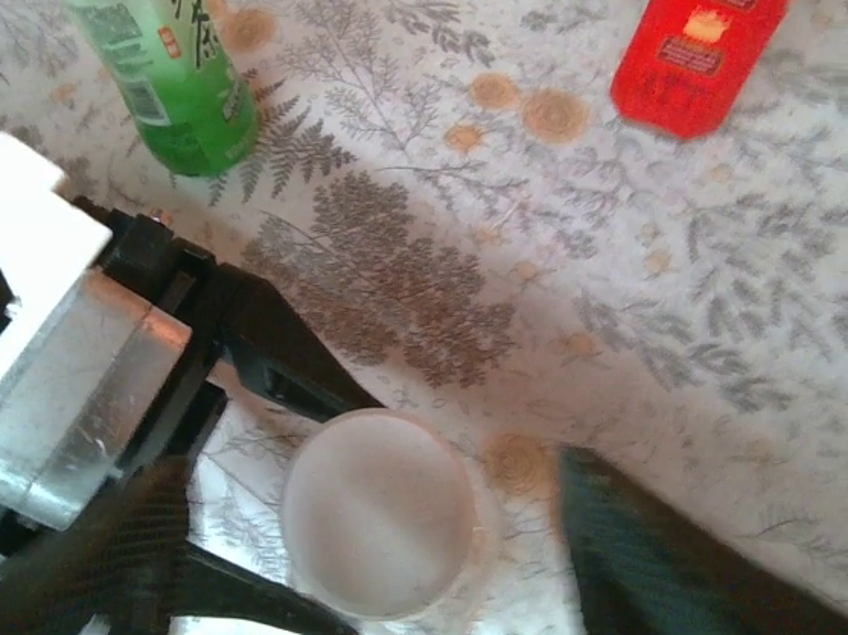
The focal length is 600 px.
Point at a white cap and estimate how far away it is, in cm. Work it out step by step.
Pixel: (376, 513)
Endpoints: (304, 442), (445, 594)
Apparent size = √((445 - 304)² + (594 - 442)²) = 207 px
Physical size ≈ 3.9 cm
Depth = focal length · physical size / apparent size = 600 · 3.9 / 207 = 11.3 cm
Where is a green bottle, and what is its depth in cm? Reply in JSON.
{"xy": [165, 49], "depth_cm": 27.2}
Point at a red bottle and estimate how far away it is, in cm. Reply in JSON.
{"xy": [726, 3], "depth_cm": 25.7}
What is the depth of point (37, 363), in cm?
10.3
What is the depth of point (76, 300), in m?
0.106
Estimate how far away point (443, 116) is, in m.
0.359
